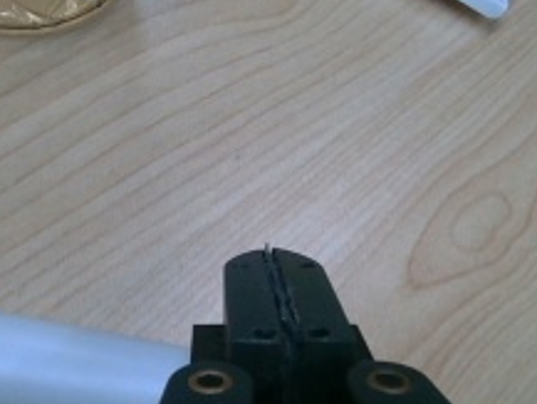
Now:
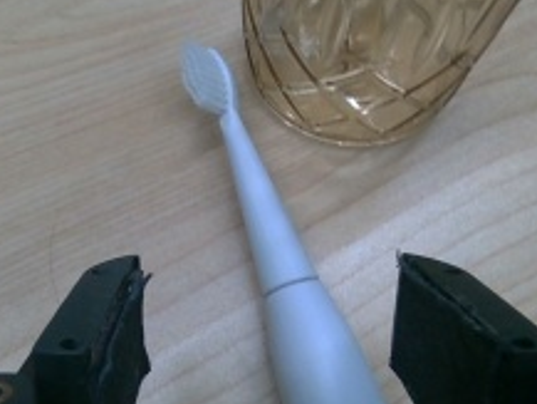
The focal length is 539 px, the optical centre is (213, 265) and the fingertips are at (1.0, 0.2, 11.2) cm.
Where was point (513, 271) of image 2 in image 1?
[184, 131]
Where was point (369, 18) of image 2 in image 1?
out of view
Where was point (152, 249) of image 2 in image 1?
out of view
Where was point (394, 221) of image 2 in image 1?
[65, 98]
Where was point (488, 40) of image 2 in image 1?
out of view
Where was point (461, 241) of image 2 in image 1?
[133, 109]
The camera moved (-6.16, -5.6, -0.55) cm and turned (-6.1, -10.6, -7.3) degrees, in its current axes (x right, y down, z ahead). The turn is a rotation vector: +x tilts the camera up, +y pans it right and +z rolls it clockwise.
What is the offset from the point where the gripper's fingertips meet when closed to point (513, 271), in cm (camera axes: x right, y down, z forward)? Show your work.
In image 1: (184, 131)
Lens distortion: small
Corrected for the turn = (184, 131) rotated by (6.1, 10.6, 7.3) degrees = (307, 70)
Shift in x = 307 - 513 = -206 px
Pixels from centre = 307 - 213 = 94 px
Depth = (focal length * move right - pixels from centre * move ahead) / shift = (539 * (-6.16) - 94 * (-0.55)) / (-206) = (-3320.24 - (-51.7)) / (-206) = -3268.54 / (-206) = 15.9 cm
Right of the camera = (x - centre x) * depth / focal length = (513 - 213) * 15.9 / 539 = 8.8 cm
Down from the camera = (y - centre y) * depth / focal length = (271 - 265) * 15.9 / 539 = 0.2 cm
From the fingertips = (right, down, depth) - fingertips = (8.8, 0.2, 15.9) - (1.0, 0.2, 11.2) = (7.8, 0.0, 4.7) cm
Between the fingers? no
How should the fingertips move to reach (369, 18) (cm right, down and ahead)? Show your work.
In image 1: out of view, so can't triangulate
Depth: about 12.7 cm
Right of the camera = (x - centre x) * depth / focal length = (369 - 213) * 12.7 / 539 = 3.7 cm
Down from the camera = (y - centre y) * depth / focal length = (18 - 265) * 12.7 / 539 = -5.8 cm
From the fingertips = (right, down, depth) - fingertips = (3.7, -5.8, 12.7) - (1.0, 0.2, 11.2) = (2.7, -6.0, 1.5) cm
Between the fingers? no
